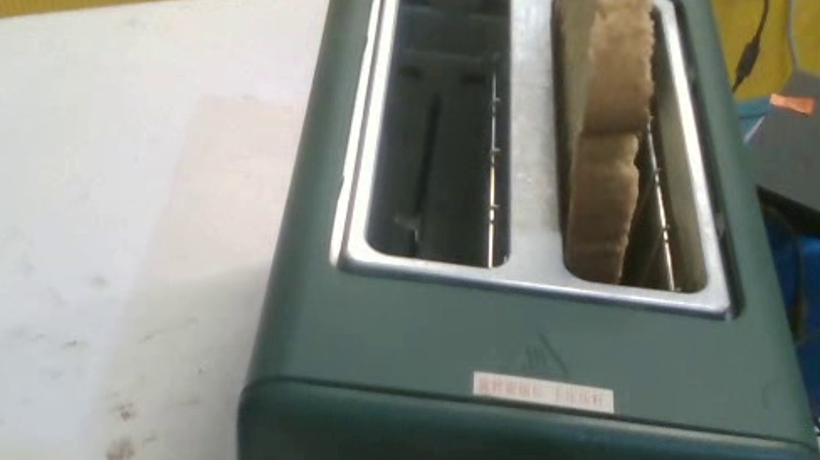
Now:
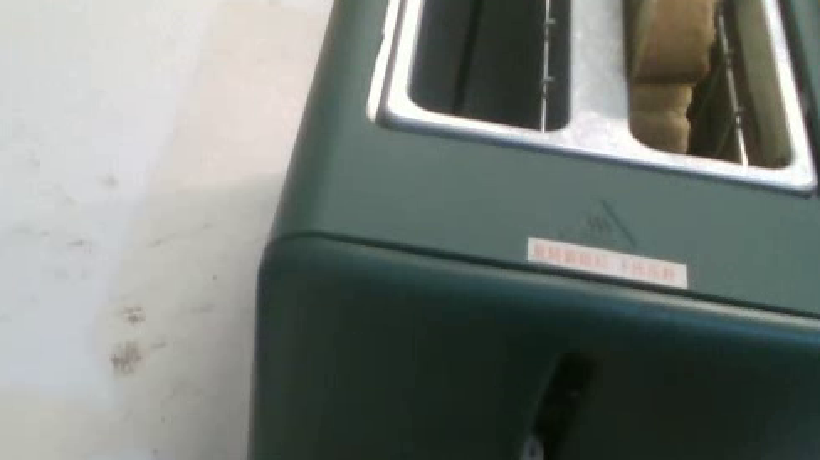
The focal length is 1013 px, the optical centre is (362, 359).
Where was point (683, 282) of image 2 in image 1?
[609, 407]
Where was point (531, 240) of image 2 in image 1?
[477, 375]
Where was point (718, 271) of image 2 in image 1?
[641, 395]
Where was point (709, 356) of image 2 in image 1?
out of view
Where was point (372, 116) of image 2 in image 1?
[334, 261]
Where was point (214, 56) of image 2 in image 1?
[193, 153]
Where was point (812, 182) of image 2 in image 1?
[725, 303]
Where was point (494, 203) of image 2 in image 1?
[444, 340]
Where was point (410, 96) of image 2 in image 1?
[368, 240]
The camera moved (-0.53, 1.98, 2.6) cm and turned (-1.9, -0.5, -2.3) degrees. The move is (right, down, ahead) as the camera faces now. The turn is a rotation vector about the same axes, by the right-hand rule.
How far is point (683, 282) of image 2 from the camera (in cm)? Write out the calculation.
Match in image 1: (609, 407)
Lens distortion: small
Corrected for the turn = (609, 407) rotated by (1.9, 0.5, 2.3) degrees = (617, 384)
Parallax in y = 384 - 282 = 102 px
Pixels from centre = 384 - 359 = 25 px
Depth = (focal length * move down - pixels from centre * move ahead) / parallax = (1013 * 1.98 - 25 * 2.6) / 102 = (2005.74 - 65) / 102 = 1940.74 / 102 = 19.0 cm
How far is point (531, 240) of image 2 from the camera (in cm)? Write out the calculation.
Match in image 1: (477, 375)
Lens distortion: small
Corrected for the turn = (477, 375) rotated by (1.9, 0.5, 2.3) degrees = (486, 346)
Parallax in y = 346 - 240 = 106 px
Pixels from centre = 346 - 359 = -13 px
Depth = (focal length * move down - pixels from centre * move ahead) / parallax = (1013 * 1.98 - (-13) * 2.6) / 106 = (2005.74 - (-33.8)) / 106 = 2039.54 / 106 = 19.2 cm
